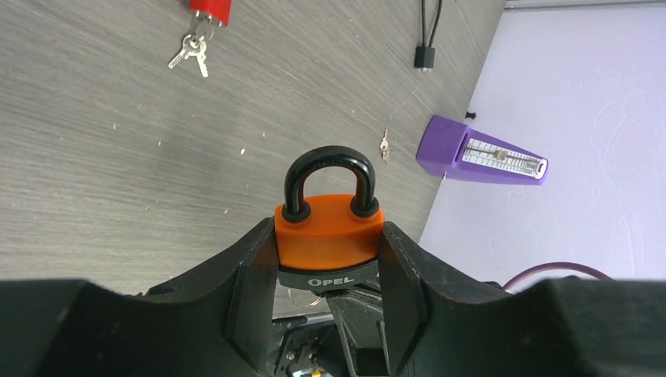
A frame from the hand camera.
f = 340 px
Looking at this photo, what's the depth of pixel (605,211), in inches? around 24.0 in
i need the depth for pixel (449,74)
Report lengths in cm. around 62.1 cm
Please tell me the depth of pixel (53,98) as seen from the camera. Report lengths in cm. around 21.4 cm
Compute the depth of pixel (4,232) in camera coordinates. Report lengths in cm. around 21.5 cm
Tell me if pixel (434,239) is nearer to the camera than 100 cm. yes
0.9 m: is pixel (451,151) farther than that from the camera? no
